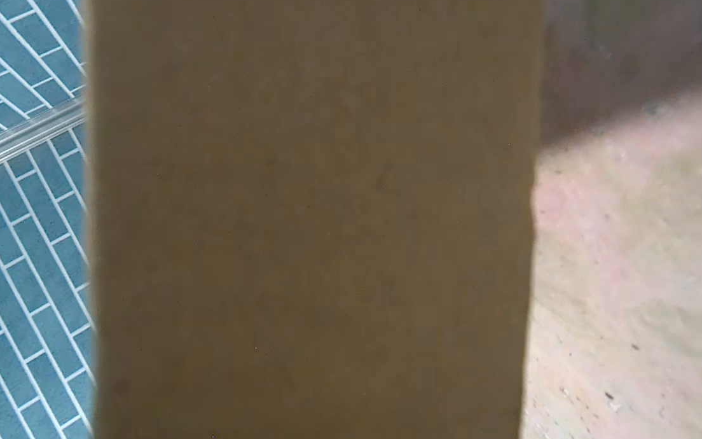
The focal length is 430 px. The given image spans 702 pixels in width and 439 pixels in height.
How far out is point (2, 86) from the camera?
63.2 cm

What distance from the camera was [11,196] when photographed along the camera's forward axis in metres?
0.74

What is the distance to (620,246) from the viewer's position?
0.15 metres

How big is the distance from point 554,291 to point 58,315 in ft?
2.71

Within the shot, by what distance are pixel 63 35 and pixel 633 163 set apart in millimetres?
749

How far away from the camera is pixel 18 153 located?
0.75 metres

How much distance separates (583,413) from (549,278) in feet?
0.26

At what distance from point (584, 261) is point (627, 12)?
0.290 ft

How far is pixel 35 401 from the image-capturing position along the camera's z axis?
27.91 inches

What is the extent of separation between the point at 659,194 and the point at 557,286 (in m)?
0.07

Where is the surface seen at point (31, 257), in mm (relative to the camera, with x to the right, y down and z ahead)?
(-574, 64, 737)

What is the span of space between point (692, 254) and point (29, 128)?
938 millimetres

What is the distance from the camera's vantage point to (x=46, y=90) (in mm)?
704

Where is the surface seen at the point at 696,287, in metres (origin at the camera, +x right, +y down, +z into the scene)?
(0.103, 0.019, 0.136)

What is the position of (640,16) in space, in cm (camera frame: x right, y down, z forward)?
(7.1, -4.7, 11.2)

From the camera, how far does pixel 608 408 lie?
0.20m

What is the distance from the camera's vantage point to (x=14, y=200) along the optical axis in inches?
29.23

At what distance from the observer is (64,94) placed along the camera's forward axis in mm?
744
